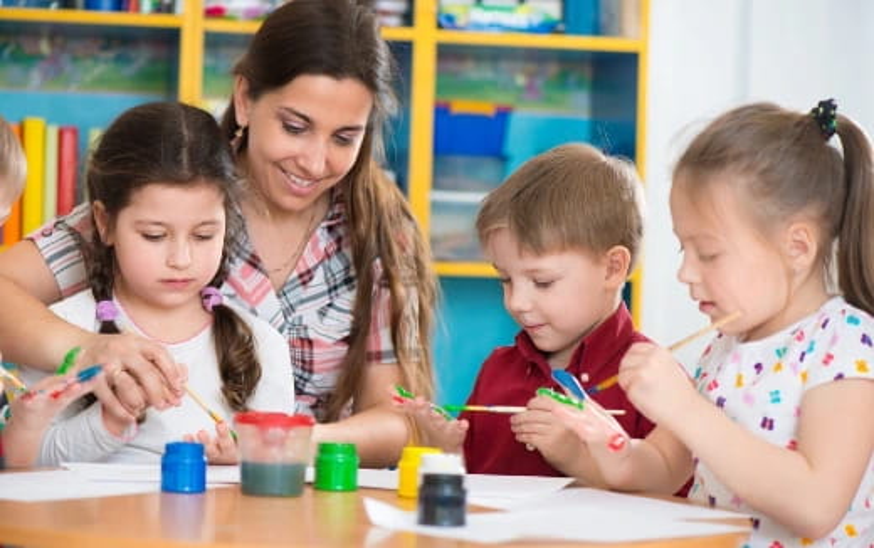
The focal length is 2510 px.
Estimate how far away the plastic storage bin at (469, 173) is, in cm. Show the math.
Edge pixels: (434, 171), (505, 175)
True size ≈ 10.4 cm
Size in the image = √((505 - 434)² + (175 - 171)²) = 71 px
Distance from the camera = focal length · true size / size in the image = 2510 · 10.4 / 71 = 367.7 cm
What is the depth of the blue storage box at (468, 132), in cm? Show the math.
Edge pixels: (434, 129), (507, 129)
True size ≈ 10.7 cm
Size in the image = 507 - 434 = 73 px
Distance from the camera = focal length · true size / size in the image = 2510 · 10.7 / 73 = 367.9 cm
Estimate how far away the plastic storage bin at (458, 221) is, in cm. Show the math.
Edge pixels: (458, 190), (458, 260)
True size ≈ 10.1 cm
Size in the image = 260 - 190 = 70 px
Distance from the camera = focal length · true size / size in the image = 2510 · 10.1 / 70 = 362.2 cm
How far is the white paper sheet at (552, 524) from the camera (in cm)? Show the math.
Edge pixels: (366, 514), (744, 533)
True size ≈ 27.4 cm
Size in the image = √((744 - 366)² + (533 - 514)²) = 378 px
Distance from the camera = focal length · true size / size in the image = 2510 · 27.4 / 378 = 181.9 cm
